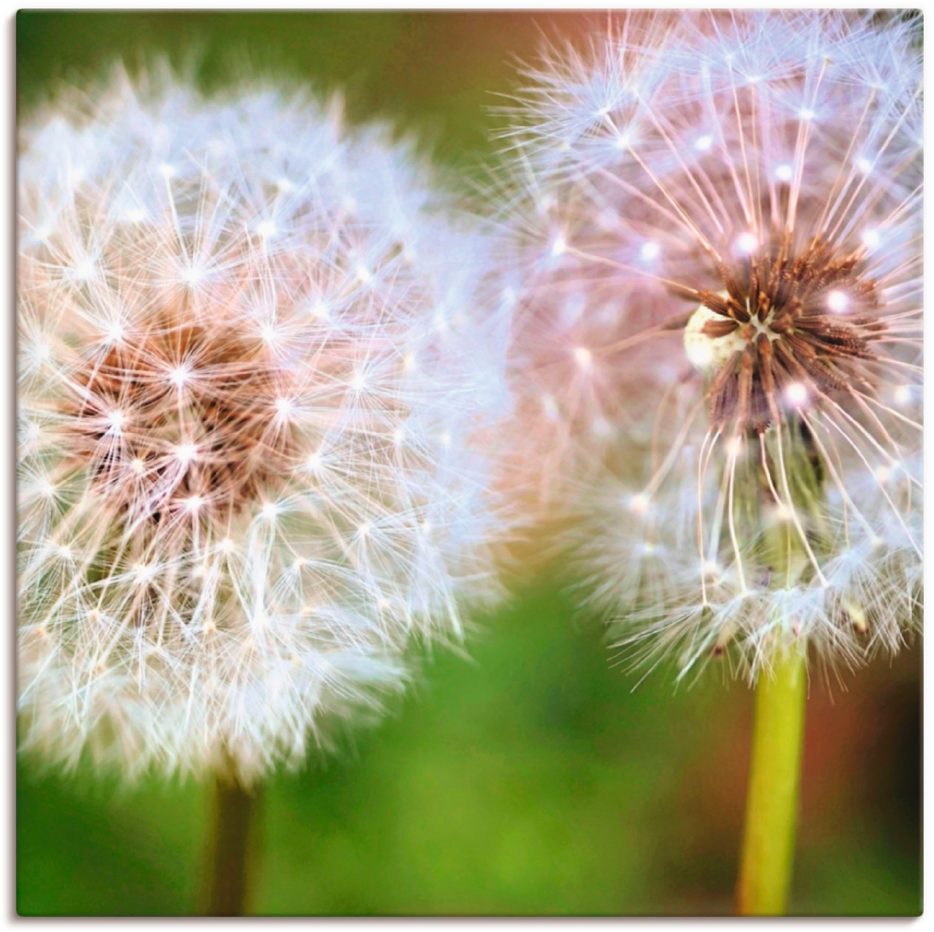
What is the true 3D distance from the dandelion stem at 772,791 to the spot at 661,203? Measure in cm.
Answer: about 4 cm
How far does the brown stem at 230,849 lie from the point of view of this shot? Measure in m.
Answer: about 0.09 m
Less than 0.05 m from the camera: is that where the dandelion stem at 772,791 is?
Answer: no
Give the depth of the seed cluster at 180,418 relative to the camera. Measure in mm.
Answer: about 74 mm
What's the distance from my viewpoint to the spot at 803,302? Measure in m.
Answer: about 0.07 m
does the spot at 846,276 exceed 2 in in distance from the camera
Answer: yes
